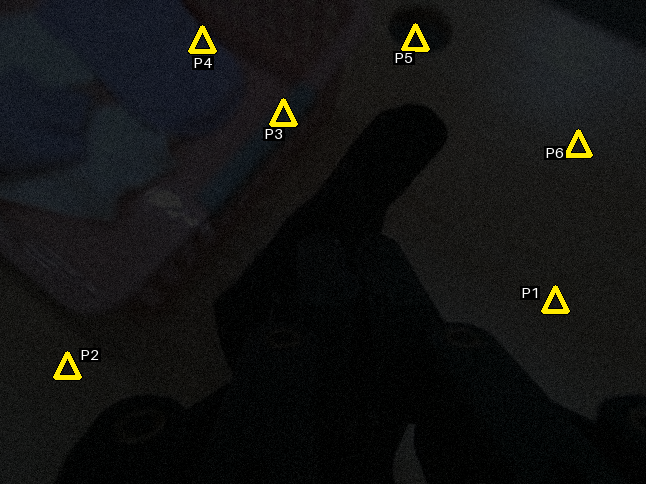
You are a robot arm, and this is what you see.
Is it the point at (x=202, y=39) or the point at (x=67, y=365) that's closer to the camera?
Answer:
point at (x=67, y=365)
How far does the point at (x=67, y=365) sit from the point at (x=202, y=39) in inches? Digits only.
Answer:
9.3
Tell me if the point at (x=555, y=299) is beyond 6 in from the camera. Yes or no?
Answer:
Yes
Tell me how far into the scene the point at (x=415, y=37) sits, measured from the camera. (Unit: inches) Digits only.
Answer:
13.3
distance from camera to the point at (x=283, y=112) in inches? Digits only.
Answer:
8.2
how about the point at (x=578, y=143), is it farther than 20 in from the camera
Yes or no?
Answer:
No
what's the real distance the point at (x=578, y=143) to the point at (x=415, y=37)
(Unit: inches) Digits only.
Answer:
5.6
